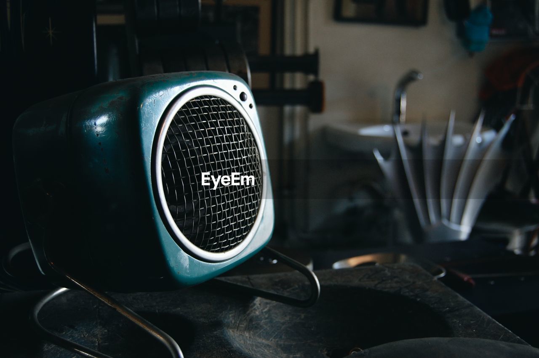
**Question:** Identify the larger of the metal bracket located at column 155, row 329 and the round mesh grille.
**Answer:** metal bracket

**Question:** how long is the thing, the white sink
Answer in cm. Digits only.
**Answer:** 48.5

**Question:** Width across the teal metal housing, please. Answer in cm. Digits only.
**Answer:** 22.9

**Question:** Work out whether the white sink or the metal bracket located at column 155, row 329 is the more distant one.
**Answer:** white sink

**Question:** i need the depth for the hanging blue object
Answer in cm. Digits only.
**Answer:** 227.3

